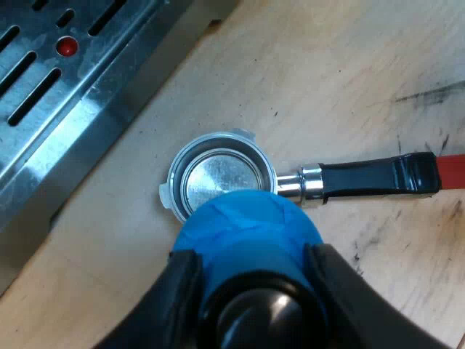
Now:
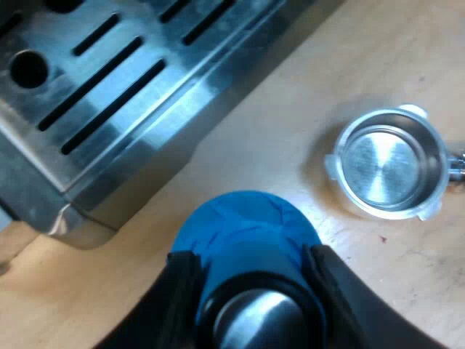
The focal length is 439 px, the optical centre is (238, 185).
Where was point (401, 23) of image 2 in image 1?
[248, 66]
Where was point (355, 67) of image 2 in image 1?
[211, 113]
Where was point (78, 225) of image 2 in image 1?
out of view
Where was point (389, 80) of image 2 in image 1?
[245, 120]
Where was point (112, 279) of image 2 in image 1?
out of view
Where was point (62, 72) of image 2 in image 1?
out of view
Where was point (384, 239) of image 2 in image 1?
hidden
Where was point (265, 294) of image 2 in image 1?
moved
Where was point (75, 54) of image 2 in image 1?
out of view
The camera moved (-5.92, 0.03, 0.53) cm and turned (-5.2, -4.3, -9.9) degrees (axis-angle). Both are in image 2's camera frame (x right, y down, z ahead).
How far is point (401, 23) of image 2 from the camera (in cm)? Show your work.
Match in image 1: (248, 66)
Lens distortion: small
Without the rotation = (248, 66) rotated by (5.2, 4.3, 9.9) degrees = (306, 28)
Parallax in x = 306 − 401 = -95 px
Pixels from centre = 306 − 238 = 68 px
Depth = (focal length × move right − pixels from centre × move ahead) / parallax = (439 × (-5.92) − 68 × 0.53) / (-95) = (-2598.88 − 36.04) / (-95) = -2634.92 / (-95) = 27.7 cm
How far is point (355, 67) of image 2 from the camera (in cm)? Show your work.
Match in image 1: (211, 113)
Lens distortion: small
Without the rotation = (211, 113) rotated by (5.2, 4.3, 9.9) degrees = (260, 71)
Parallax in x = 260 − 355 = -95 px
Pixels from centre = 260 − 238 = 22 px
Depth = (focal length × move right − pixels from centre × move ahead) / parallax = (439 × (-5.92) − 22 × 0.53) / (-95) = (-2598.88 − 11.66) / (-95) = -2610.54 / (-95) = 27.5 cm
